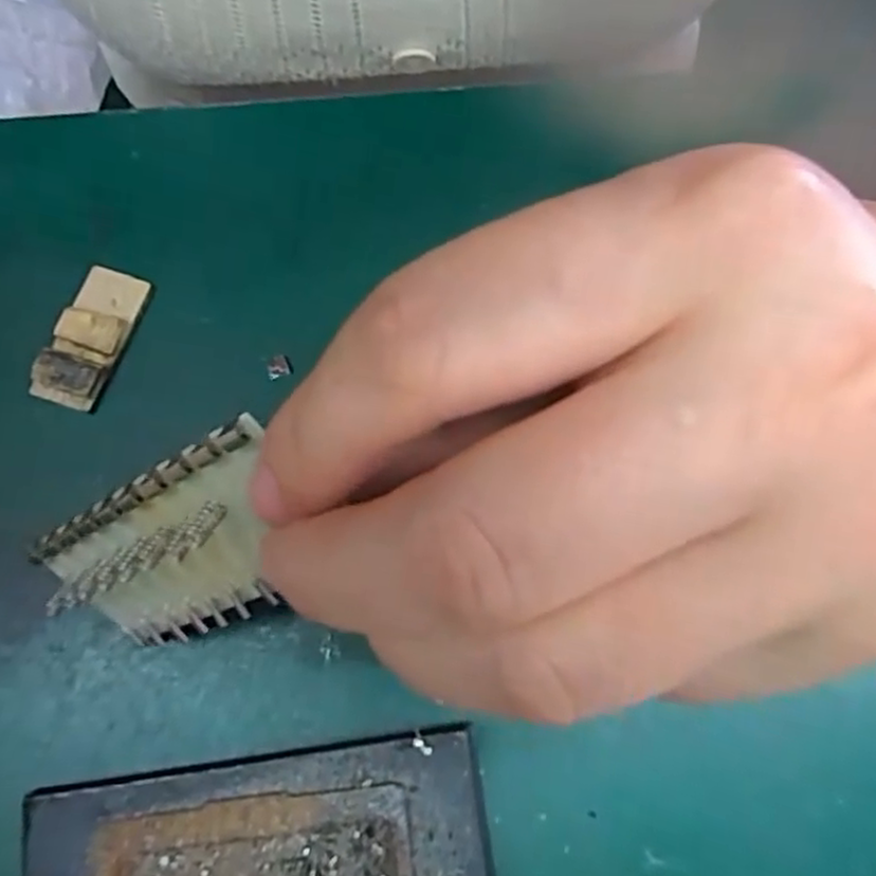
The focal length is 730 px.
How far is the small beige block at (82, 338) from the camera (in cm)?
20.1
